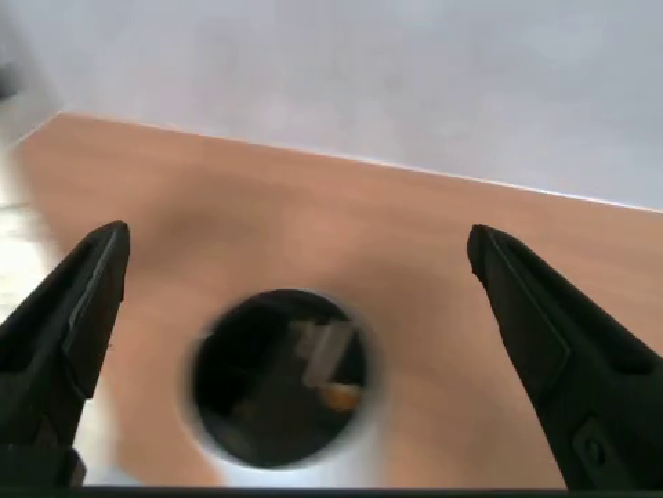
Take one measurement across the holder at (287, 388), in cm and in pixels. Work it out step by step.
True span ≈ 13.9 cm
Endpoints: (187, 388), (380, 388)
Apparent span = 380 − 187 = 193 px
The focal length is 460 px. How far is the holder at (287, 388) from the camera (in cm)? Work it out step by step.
Depth = focal length × true span / apparent span = 460 × 13.9 / 193 = 33.1 cm
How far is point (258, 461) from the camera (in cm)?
29.2
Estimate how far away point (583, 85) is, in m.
0.55
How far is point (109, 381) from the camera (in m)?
0.59
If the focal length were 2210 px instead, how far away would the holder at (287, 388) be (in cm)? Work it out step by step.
Depth = focal length × true span / apparent span = 2210 × 13.9 / 193 = 159.2 cm
